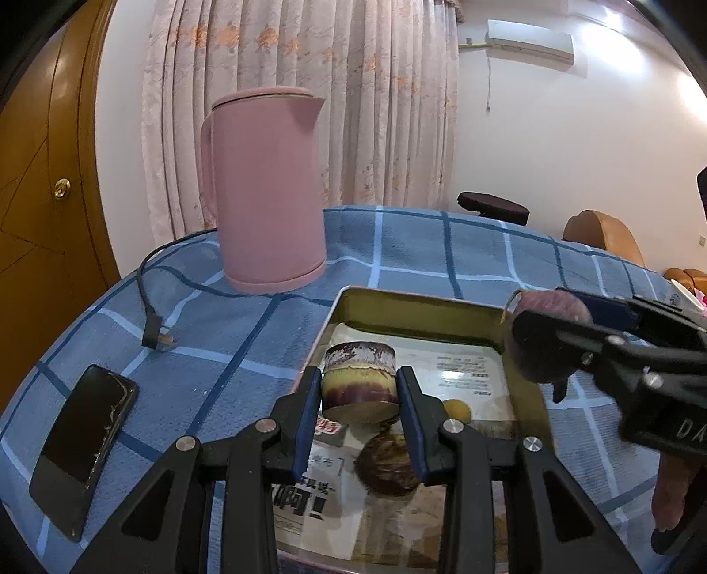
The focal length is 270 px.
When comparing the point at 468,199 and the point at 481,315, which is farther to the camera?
the point at 468,199

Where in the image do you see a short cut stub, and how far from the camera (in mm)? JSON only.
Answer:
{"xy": [359, 383], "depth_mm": 103}

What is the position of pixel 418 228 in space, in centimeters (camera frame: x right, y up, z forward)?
(9.3, 11.4, 38.8)

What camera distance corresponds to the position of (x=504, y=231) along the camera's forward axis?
38.4 centimetres

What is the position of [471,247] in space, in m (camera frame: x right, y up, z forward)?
(0.173, 0.085, 0.377)

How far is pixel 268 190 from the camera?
24.8 cm

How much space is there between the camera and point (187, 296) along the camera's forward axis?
10.88 inches

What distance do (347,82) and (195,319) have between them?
1.362 metres

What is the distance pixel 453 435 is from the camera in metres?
0.072

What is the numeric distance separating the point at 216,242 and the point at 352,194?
1125 mm

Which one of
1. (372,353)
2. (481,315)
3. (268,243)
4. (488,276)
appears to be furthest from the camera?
(488,276)

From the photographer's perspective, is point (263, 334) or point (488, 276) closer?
point (263, 334)

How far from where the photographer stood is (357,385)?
0.335 ft

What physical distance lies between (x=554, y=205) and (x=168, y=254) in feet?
9.160

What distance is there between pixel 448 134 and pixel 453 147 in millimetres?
145

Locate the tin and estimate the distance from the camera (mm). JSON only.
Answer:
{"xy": [416, 307], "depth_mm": 227}

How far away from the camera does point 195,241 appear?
14.75 inches

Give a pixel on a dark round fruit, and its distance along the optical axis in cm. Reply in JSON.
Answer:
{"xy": [389, 464], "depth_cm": 12.4}

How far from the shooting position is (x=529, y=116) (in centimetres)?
163.7

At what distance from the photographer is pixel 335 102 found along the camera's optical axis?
100.4cm
